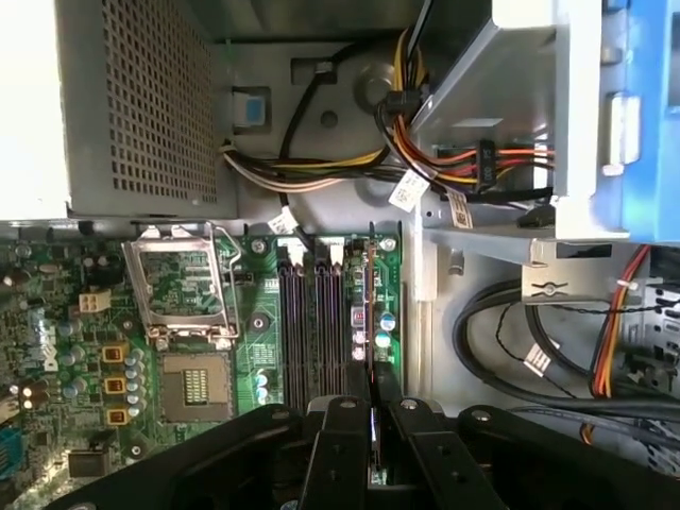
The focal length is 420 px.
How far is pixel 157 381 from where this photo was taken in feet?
0.791

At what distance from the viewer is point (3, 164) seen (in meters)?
0.089

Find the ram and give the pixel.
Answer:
(367, 299)

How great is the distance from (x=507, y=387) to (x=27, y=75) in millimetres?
251

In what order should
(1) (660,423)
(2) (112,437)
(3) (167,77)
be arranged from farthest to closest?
(2) (112,437)
(1) (660,423)
(3) (167,77)

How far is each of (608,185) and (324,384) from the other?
0.183 meters

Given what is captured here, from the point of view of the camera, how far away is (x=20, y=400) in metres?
0.241

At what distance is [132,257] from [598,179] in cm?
20.6

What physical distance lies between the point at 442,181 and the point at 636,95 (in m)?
0.123

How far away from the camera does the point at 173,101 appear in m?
0.151

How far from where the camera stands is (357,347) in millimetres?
232

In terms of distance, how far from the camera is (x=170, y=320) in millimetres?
232

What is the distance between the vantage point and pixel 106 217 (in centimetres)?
10.6

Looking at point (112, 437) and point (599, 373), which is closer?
point (599, 373)

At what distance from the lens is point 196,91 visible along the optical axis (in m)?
0.177

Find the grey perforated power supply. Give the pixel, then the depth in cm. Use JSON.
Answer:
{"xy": [139, 106], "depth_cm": 12.5}

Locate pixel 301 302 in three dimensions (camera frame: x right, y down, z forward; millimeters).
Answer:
(-22, 23, 231)

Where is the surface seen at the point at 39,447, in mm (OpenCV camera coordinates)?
(-178, 111, 245)

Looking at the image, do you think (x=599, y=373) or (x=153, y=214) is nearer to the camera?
(x=153, y=214)
